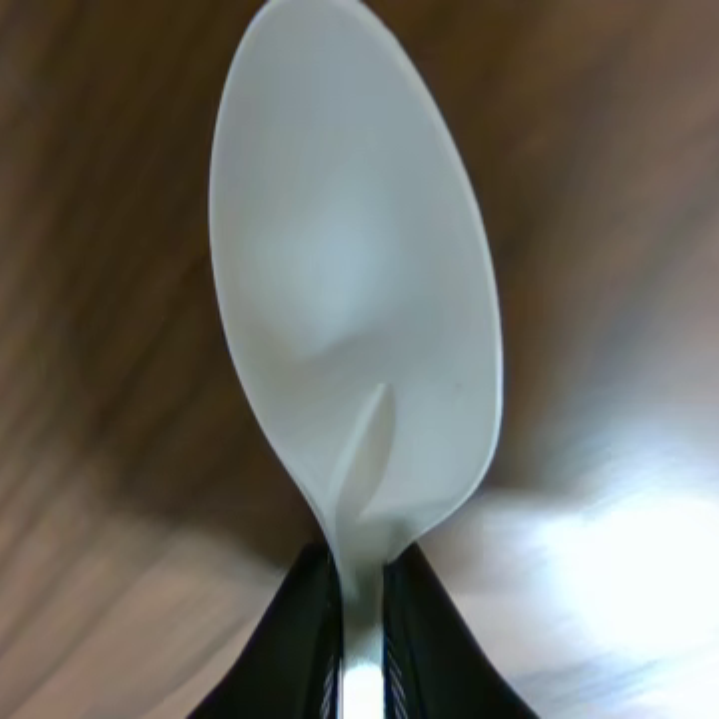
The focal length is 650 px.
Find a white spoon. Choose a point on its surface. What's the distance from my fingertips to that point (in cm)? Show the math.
Where the fingertips would meet: pixel (348, 594), depth ≈ 9.5 cm
White spoon: pixel (352, 266), depth ≈ 8.1 cm
Forward = object depth − fingertip depth = 8.1 − 9.5 = -1.4 cm
Right of the fingertips ≈ 0.1 cm
Down from the fingertips ≈ -4.6 cm
Distance = √(forward² + right² + down²) = √((-1.4)² + 0.1² + (-4.6)²) = 4.8 cm
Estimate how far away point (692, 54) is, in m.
0.071
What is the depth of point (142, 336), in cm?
8.9
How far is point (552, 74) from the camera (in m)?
0.073
